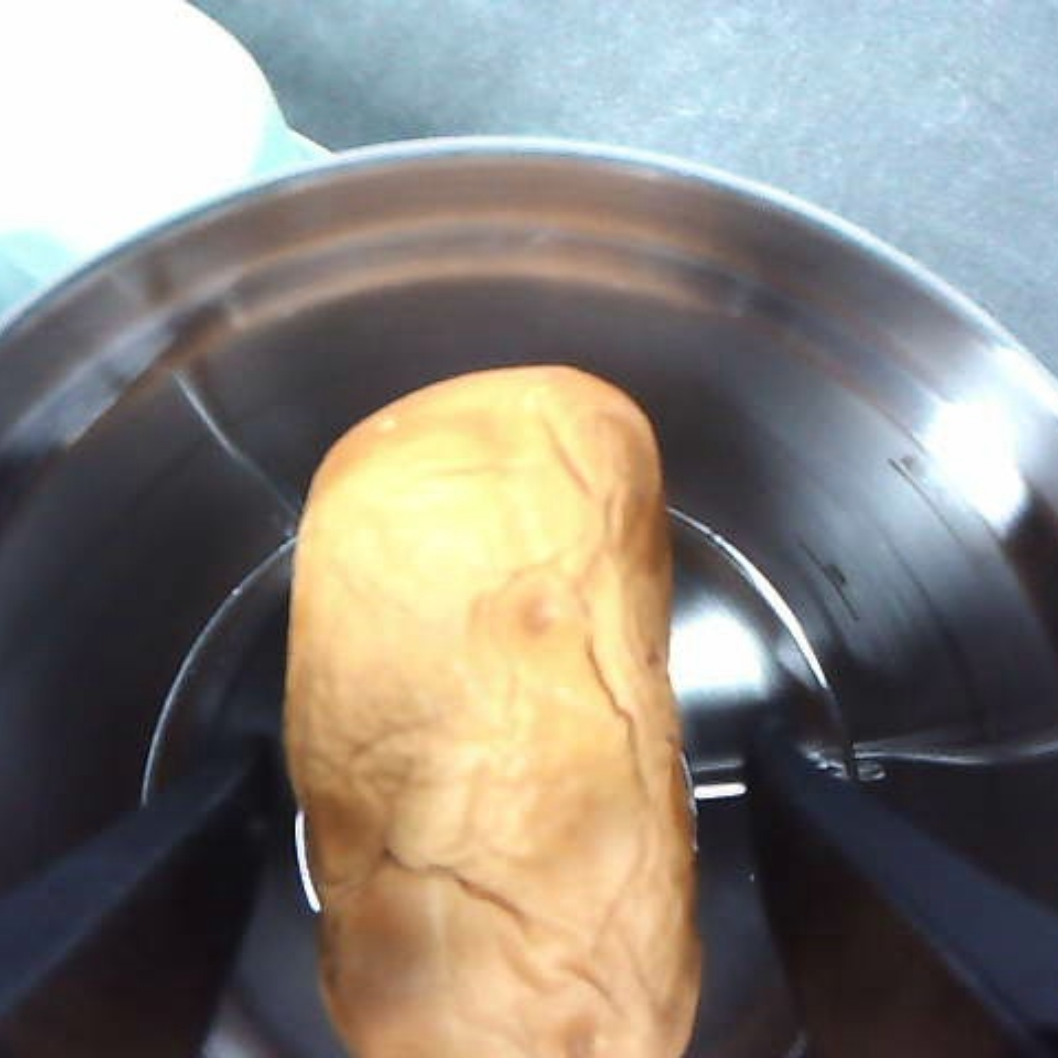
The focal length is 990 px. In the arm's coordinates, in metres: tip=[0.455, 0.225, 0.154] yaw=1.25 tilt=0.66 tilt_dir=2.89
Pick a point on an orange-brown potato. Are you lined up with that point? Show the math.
Orange-brown potato: pixel (490, 706)
Spot straight below the gripper: (514, 764)
Error right in the picture ≈ -0.001 m
Error up in the picture ≈ 0.004 m
Picture right, in the arm's axes = (cos(yaw), sin(yaw)) = (cos(1.25), sin(1.25)) = (0.315, 0.949)
Picture up, in the arm's axes = (-sin(yaw), cos(yaw)) = (-0.949, 0.315)
Move = error right · picture right + error up · picture up = -0.001 · (0.315, 0.949) + 0.004 · (-0.949, 0.315) = (-0.004, 0.000) m
New position = tip + move = (0.455, 0.225) + (-0.004, 0.000) = (0.451, 0.225) m
Length of the move = √((-0.004)² + 0.000²) = 0.004 m
Lined up (within 0.02 m)? 0.004 < 0.02, so yes
